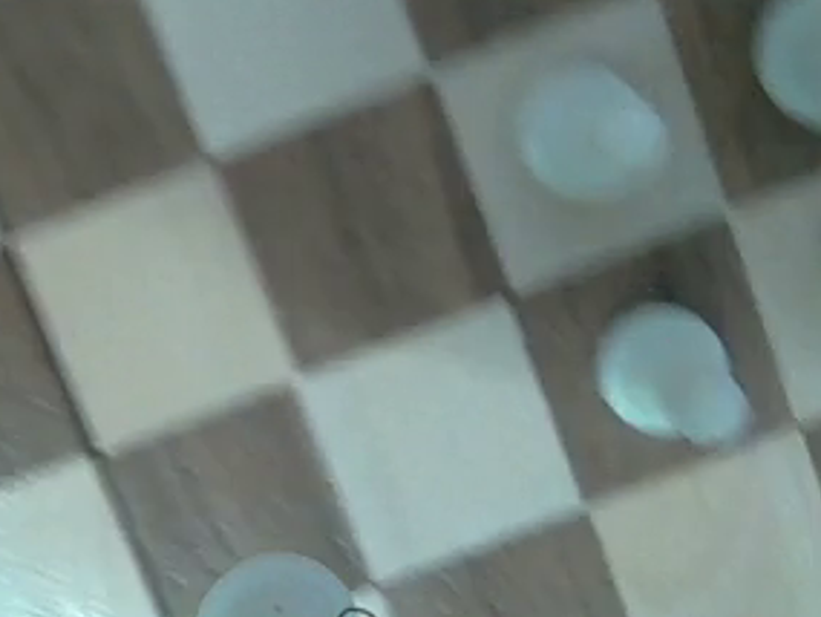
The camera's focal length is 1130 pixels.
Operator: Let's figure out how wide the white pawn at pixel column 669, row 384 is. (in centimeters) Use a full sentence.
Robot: For the white pawn at pixel column 669, row 384, the width is 1.6 centimeters.
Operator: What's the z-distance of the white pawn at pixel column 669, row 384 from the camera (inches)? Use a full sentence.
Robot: Looking through the camera, the white pawn at pixel column 669, row 384 is about 5.7 inches away.
